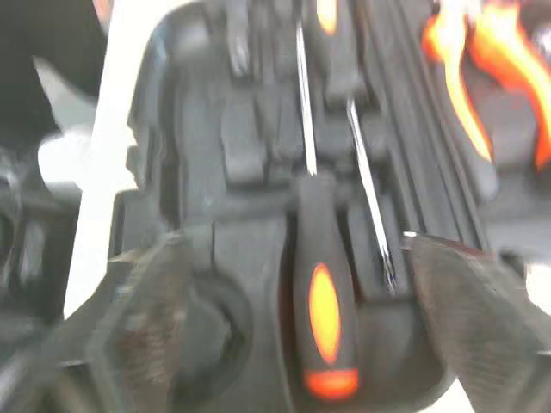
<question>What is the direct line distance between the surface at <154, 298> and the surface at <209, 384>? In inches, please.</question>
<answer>Around 3.5 inches.</answer>
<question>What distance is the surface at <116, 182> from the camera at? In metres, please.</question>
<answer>Estimated at 0.222 metres.</answer>
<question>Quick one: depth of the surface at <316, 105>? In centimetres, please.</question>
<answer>Somewhere near 18.7 centimetres.</answer>
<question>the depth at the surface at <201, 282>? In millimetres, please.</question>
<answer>162 millimetres, roughly.</answer>
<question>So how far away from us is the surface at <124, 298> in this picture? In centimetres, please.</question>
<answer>That's 6.1 centimetres.</answer>
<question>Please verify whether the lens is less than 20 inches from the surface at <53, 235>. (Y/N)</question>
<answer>Y</answer>
